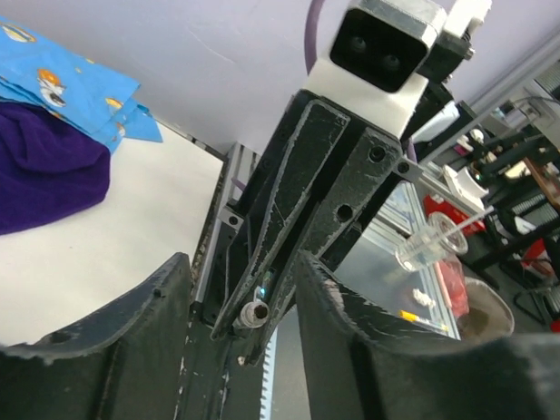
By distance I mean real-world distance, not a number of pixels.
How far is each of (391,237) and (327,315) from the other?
892mm

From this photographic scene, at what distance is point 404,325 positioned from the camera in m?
0.082

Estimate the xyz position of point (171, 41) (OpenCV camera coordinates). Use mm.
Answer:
(-185, -286, 648)

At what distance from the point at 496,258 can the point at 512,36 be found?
310.8cm

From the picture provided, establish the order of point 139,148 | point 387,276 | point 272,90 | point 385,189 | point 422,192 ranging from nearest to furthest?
point 385,189 → point 139,148 → point 272,90 → point 387,276 → point 422,192

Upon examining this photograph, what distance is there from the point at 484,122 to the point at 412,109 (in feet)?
3.025

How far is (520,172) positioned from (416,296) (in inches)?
145.60

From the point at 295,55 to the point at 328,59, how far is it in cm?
48.6

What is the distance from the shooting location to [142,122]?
63.6 cm

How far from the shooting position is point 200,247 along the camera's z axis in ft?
1.832

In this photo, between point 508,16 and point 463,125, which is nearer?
point 463,125

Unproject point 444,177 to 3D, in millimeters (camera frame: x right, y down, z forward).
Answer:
(559, -112, 1393)

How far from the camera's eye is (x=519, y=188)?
393.6 cm

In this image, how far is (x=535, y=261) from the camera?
3727mm

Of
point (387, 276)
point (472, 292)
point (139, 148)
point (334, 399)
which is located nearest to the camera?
point (334, 399)

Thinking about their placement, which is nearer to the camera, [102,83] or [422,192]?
[102,83]

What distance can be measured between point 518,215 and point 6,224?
4.550m

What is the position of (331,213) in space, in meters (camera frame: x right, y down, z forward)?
(0.024, 0.002, 0.191)

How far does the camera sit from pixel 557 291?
11.773 feet

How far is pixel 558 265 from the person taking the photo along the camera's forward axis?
11.726ft

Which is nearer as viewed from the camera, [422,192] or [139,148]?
[139,148]

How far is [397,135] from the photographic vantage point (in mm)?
212

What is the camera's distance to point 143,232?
1.673ft
